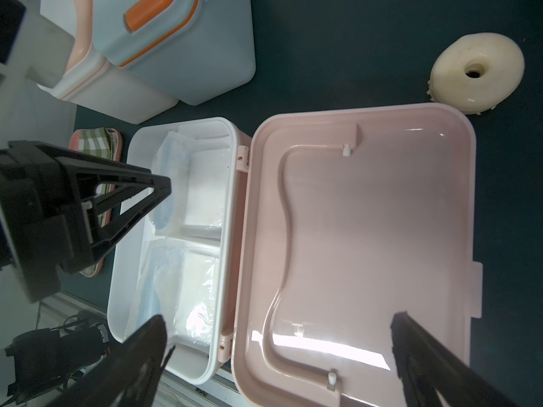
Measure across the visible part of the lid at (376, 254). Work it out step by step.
True size ≈ 16.0 cm
Endpoints: (242, 253), (471, 255)
Size in pixels = sqrt((471 - 242)^2 + (255 - 253)^2) = 229 px
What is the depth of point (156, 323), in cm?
9.4
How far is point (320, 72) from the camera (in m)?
0.309
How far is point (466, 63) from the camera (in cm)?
21.2
